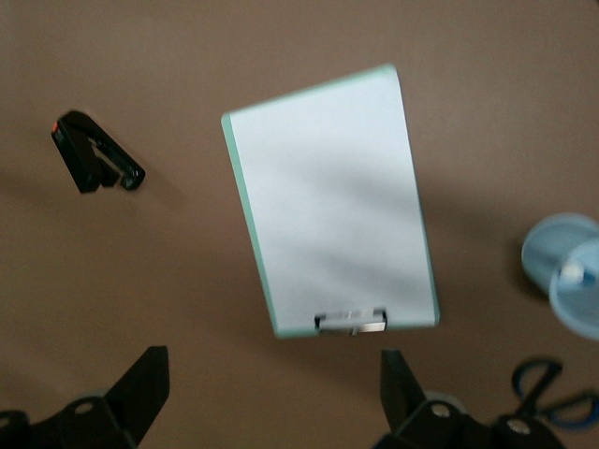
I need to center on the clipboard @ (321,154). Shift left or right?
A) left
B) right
B) right
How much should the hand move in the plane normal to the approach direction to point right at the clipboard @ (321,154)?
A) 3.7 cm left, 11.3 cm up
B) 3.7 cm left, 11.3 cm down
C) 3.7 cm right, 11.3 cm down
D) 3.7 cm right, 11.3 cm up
D) 3.7 cm right, 11.3 cm up
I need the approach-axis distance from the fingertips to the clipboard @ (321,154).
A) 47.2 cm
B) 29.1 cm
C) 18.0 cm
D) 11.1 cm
B) 29.1 cm
